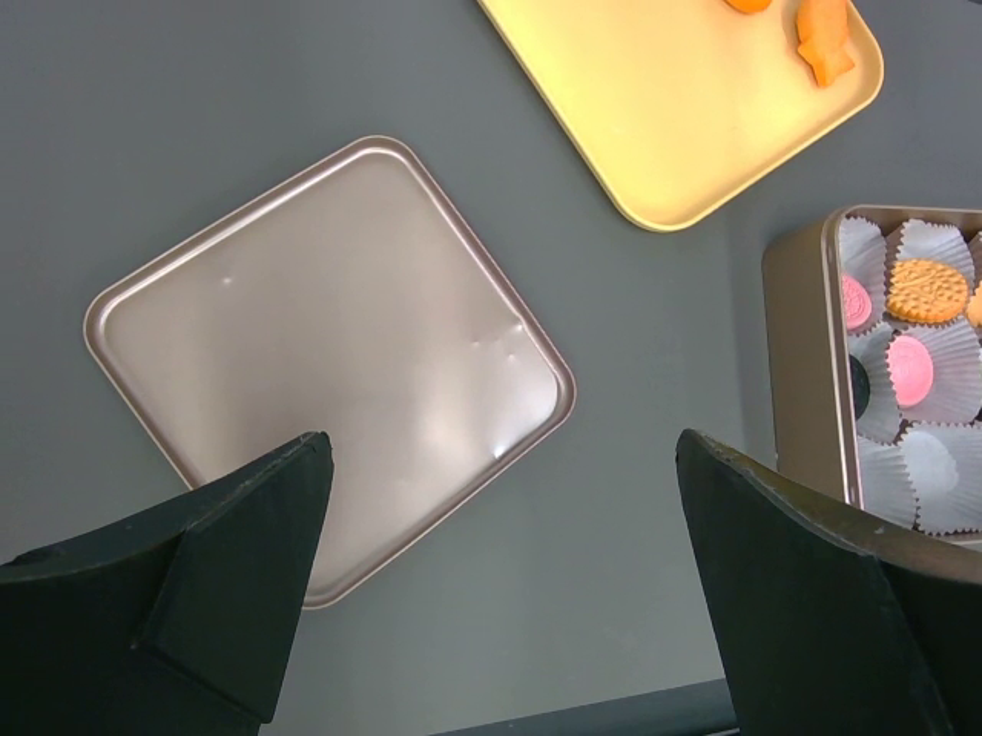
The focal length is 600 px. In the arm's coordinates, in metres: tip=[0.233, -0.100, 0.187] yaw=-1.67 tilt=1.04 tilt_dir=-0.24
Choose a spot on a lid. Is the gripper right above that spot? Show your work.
Lid: pixel (322, 384)
Where the gripper would land: (434, 454)
Error right in the picture ≈ -0.058 m
Error up in the picture ≈ 0.036 m
Picture right, in the arm's axes = (cos(yaw), sin(yaw)) = (cos(-1.67), sin(-1.67)) = (-0.099, -0.995)
Picture up, in the arm's axes = (-sin(yaw), cos(yaw)) = (0.995, -0.099)
Move = error right * picture right + error up * picture up = -0.058 * (-0.099, -0.995) + 0.036 * (0.995, -0.099) = (0.042, 0.054) m
New position = tip + move = (0.233, -0.100) + (0.042, 0.054) = (0.275, -0.046) m
Distance to move = sqrt(0.042^2 + 0.054^2) = 0.068 m
Lined up (within 0.02 m)? 0.068 >= 0.02, so no
